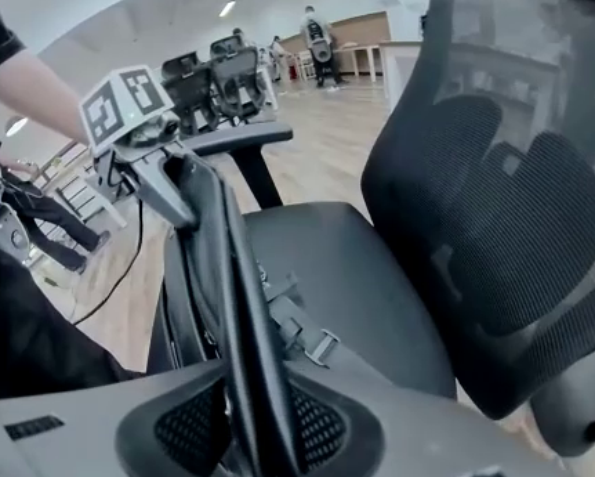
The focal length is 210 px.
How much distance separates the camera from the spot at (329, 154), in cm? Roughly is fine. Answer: 166 centimetres
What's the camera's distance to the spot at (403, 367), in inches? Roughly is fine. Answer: 10 inches
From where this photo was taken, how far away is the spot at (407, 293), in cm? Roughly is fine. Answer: 34 centimetres
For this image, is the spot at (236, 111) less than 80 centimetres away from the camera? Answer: no
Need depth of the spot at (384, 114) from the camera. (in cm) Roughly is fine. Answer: 217 centimetres
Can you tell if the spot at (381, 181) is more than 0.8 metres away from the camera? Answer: no
